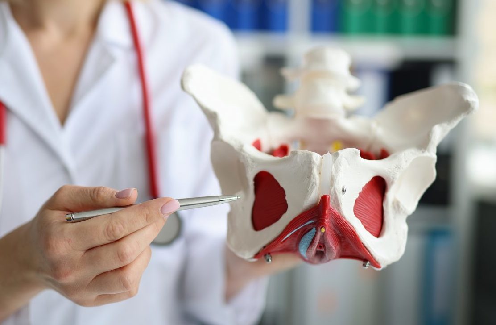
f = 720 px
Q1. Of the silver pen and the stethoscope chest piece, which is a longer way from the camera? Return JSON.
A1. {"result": "stethoscope chest piece"}

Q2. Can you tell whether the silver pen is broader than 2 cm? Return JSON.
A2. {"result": false}

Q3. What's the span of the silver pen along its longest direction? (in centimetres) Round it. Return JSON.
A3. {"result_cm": 14}

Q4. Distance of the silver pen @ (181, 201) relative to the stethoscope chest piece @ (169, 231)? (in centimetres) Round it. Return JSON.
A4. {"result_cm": 16}

